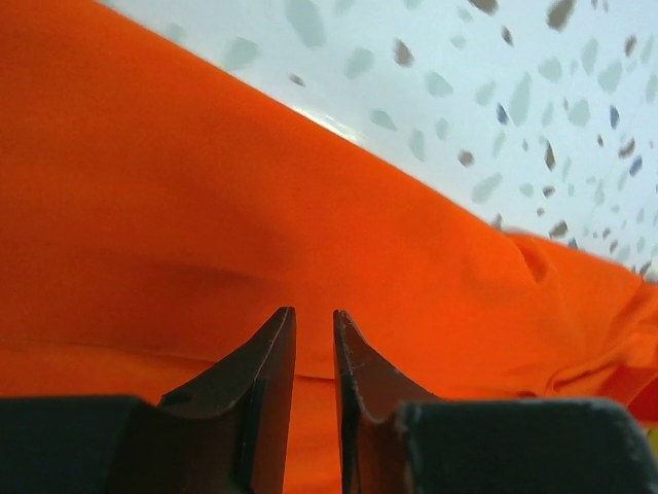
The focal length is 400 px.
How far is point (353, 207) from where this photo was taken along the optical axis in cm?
17.9

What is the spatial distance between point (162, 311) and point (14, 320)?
0.04 m

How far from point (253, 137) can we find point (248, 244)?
0.04m

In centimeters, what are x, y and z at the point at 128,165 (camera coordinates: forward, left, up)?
(13.2, 6.9, 2.8)

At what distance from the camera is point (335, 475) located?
223mm

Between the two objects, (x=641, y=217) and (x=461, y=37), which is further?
(x=641, y=217)

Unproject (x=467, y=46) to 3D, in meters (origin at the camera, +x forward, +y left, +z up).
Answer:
(0.190, -0.063, 0.097)

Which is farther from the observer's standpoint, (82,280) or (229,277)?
(229,277)

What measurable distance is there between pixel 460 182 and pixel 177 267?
0.15 metres

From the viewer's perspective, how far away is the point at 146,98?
0.13 m

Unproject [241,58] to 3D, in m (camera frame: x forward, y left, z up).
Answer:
(0.144, 0.034, 0.070)

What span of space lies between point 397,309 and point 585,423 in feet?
0.58

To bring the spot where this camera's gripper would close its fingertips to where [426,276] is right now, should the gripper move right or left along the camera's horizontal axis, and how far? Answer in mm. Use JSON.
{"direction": "right", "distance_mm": 55}

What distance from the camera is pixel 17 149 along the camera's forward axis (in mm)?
118

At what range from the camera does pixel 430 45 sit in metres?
0.18

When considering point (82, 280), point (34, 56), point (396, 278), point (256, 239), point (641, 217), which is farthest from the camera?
point (641, 217)

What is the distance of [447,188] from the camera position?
0.21 meters

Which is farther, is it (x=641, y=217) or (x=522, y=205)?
(x=641, y=217)

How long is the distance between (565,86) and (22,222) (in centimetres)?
27.1

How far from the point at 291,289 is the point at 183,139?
76mm

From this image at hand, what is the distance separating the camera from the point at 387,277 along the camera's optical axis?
199mm

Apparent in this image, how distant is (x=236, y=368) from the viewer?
0.291ft

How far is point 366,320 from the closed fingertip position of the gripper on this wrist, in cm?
6.1

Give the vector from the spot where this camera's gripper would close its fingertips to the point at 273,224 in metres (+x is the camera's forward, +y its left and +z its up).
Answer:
(0.014, 0.017, 0.035)

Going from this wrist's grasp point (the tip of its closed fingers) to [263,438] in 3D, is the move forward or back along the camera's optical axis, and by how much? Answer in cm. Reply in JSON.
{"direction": "back", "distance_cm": 7.5}

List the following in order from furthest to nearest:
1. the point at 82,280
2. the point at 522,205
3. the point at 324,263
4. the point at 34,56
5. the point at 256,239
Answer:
the point at 522,205 > the point at 324,263 > the point at 256,239 > the point at 82,280 > the point at 34,56

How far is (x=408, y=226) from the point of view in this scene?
0.643ft
